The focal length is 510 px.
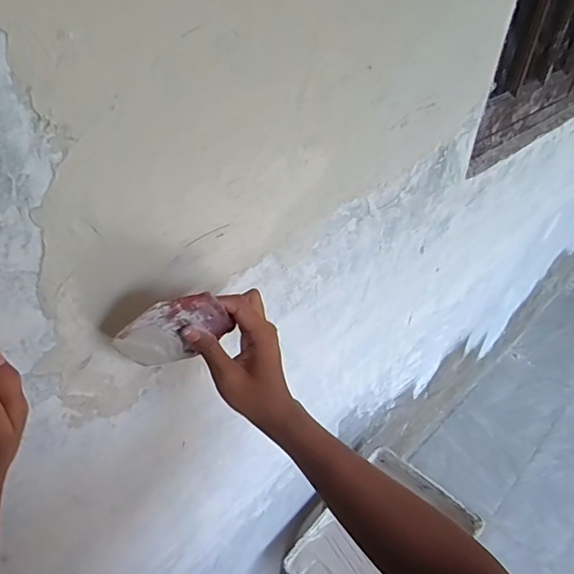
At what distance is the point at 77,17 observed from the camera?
0.30m

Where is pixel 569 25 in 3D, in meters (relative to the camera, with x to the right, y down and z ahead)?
(0.542, -0.501, 0.969)

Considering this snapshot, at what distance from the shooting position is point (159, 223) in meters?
0.43

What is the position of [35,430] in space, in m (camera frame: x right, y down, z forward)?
(-0.219, 0.125, 0.441)

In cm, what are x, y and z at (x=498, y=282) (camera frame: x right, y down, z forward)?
(60.4, -1.4, 144.4)

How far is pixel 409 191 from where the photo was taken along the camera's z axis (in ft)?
2.40

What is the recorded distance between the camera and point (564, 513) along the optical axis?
5.195 feet

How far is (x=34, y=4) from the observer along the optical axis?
0.927 feet

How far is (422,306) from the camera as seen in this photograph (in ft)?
3.40

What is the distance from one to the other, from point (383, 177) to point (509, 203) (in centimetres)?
60.5

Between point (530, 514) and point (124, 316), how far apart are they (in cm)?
160.6

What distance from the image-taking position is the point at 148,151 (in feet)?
1.26

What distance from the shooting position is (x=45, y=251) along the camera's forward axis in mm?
363

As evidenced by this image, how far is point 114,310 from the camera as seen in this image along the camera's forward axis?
44.1 cm

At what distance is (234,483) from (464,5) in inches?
29.46

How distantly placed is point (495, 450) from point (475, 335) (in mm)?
469

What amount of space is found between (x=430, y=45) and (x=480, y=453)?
148.5 cm

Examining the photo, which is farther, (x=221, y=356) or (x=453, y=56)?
(x=453, y=56)

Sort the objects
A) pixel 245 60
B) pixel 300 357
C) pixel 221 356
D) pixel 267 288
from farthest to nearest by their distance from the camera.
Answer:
pixel 300 357 > pixel 267 288 > pixel 221 356 > pixel 245 60

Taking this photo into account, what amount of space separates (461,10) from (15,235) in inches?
22.15

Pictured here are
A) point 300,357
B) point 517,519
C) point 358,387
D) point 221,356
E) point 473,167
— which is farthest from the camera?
point 517,519

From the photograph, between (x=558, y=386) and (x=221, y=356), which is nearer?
(x=221, y=356)
